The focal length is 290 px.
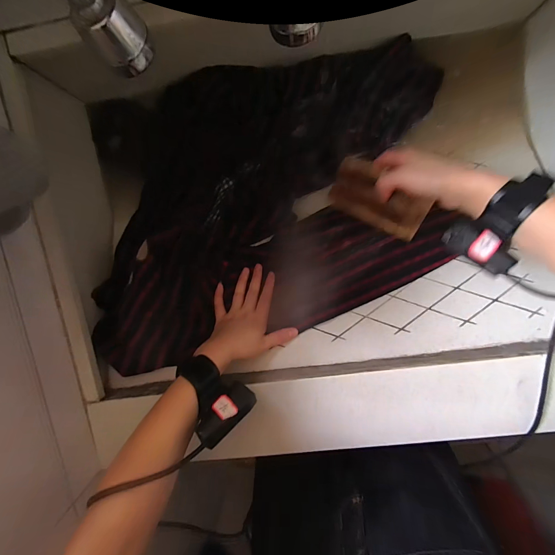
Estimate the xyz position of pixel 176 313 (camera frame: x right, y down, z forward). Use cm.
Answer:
(-14.8, 5.2, 42.6)

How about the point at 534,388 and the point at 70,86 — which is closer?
the point at 534,388

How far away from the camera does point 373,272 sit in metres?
0.441

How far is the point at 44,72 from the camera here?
384 millimetres

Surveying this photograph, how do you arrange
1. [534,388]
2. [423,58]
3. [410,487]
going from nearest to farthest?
[534,388], [410,487], [423,58]

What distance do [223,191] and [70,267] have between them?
0.239m

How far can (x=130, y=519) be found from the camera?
0.234 meters

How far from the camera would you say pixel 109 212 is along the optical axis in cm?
50.0

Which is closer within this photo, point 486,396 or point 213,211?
point 486,396

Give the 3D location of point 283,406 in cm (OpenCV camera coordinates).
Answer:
(0.8, 17.4, 39.4)

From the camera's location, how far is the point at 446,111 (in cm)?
46.2

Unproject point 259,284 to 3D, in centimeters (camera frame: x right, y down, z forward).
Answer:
(-2.8, 1.0, 45.2)

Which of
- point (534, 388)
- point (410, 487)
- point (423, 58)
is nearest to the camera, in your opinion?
point (534, 388)

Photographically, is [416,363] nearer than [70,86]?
Yes

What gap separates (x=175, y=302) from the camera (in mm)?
429

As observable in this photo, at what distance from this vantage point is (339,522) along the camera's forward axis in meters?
0.361

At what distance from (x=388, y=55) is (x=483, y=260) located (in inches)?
14.01

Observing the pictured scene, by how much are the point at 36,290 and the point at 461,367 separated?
0.532 metres

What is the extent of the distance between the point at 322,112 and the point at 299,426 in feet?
1.541

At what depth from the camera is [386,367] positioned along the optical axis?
381mm

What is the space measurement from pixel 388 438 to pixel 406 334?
14.0cm

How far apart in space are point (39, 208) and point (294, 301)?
355mm

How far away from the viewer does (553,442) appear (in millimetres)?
1228
